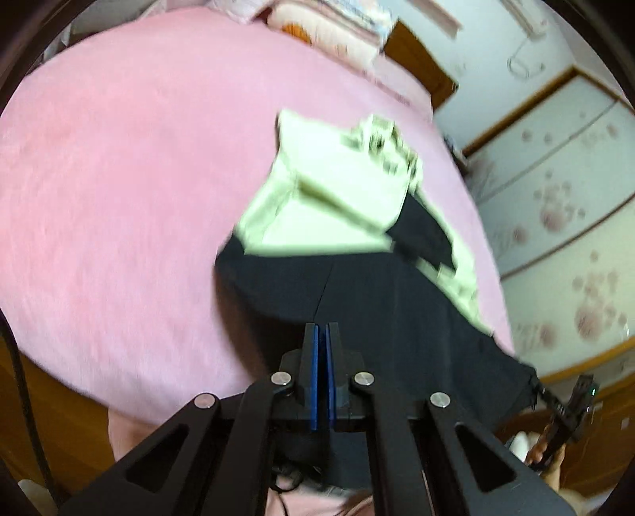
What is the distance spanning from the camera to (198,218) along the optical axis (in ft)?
0.78

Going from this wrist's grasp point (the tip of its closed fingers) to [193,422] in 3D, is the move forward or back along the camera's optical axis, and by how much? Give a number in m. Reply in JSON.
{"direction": "back", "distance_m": 0.078}

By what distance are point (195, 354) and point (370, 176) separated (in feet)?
1.37

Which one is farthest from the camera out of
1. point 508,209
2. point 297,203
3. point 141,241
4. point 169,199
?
point 508,209

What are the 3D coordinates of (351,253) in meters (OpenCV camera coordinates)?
(0.046, -0.020, 0.315)

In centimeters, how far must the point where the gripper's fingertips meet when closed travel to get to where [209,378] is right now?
12.1

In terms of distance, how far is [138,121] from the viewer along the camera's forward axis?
0.757 ft

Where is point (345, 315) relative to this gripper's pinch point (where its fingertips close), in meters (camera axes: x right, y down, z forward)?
(0.033, 0.016, 0.134)

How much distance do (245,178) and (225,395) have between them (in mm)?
257

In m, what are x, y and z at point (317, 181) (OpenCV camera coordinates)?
(0.002, -0.127, 0.339)

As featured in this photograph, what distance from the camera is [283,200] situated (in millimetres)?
285

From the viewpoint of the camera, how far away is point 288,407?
0.07 meters

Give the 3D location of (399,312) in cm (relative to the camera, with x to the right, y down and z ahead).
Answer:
(11.2, 5.8, 31.3)

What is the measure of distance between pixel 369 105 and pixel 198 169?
0.80m

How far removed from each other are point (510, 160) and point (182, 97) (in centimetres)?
223.4

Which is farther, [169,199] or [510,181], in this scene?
[510,181]

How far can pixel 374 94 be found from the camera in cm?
92.6

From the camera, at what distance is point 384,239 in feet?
1.23

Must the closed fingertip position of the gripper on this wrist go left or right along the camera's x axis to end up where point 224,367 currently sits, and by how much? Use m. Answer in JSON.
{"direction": "left", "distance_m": 0.081}

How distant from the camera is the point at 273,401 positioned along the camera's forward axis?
2.63 inches

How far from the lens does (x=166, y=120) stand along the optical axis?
26.1 centimetres

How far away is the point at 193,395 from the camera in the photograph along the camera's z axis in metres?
0.17

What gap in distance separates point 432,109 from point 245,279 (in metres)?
2.05

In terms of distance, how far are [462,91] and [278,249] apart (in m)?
2.19

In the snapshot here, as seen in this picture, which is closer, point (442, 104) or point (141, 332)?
point (141, 332)

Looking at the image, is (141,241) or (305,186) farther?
(305,186)

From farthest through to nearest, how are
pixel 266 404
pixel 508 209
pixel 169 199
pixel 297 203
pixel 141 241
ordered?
pixel 508 209 > pixel 297 203 > pixel 169 199 > pixel 141 241 > pixel 266 404
